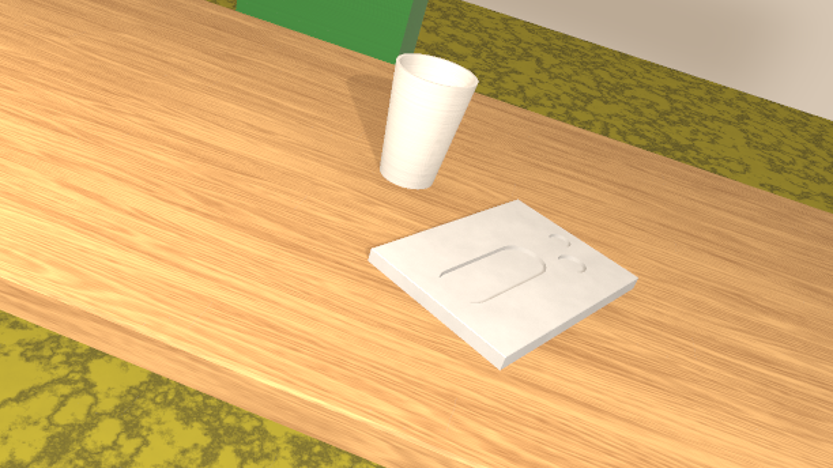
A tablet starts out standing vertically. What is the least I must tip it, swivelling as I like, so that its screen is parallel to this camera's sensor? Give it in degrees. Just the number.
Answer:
31
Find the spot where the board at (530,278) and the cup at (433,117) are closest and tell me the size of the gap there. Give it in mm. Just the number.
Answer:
61
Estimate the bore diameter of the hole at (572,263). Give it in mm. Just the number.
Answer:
24
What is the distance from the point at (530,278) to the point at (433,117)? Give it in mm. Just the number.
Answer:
160
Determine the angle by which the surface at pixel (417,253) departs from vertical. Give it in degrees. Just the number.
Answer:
90
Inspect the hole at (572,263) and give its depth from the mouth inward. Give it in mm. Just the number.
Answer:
4
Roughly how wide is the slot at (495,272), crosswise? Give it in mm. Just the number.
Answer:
40
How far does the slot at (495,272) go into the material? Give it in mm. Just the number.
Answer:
4
